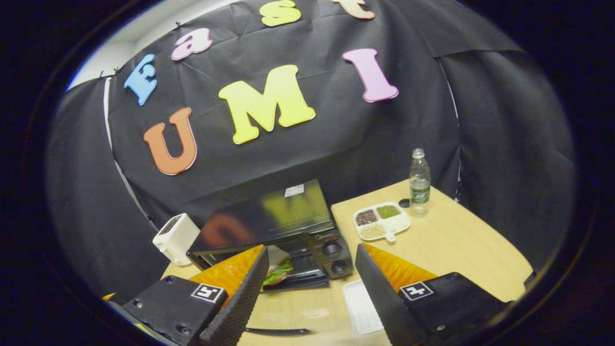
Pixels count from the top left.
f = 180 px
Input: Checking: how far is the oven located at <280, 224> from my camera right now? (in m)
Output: 0.322
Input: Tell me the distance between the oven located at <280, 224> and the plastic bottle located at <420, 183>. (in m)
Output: 0.372
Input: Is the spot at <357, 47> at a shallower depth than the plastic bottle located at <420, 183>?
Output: no
